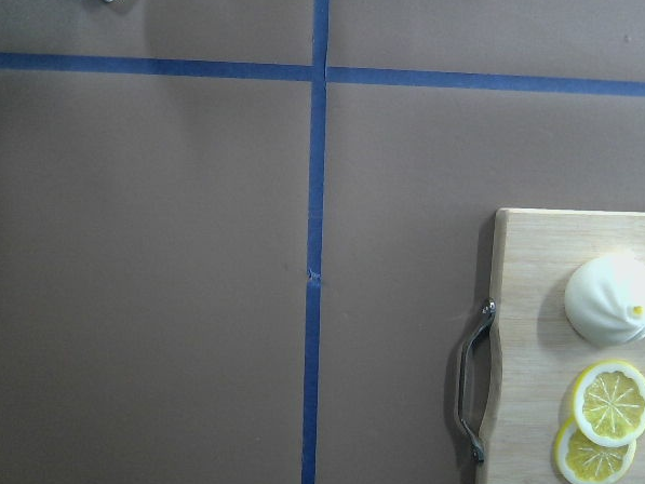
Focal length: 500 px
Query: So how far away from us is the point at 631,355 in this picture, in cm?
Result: About 34.0 cm.
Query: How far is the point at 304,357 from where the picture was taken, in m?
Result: About 0.344 m.
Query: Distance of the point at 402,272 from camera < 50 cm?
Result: Yep.
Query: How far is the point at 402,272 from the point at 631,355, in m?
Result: About 0.166 m.
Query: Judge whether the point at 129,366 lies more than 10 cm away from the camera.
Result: Yep.
